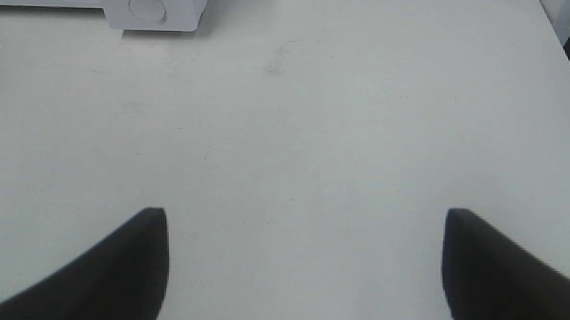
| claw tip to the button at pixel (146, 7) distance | 42.8cm |
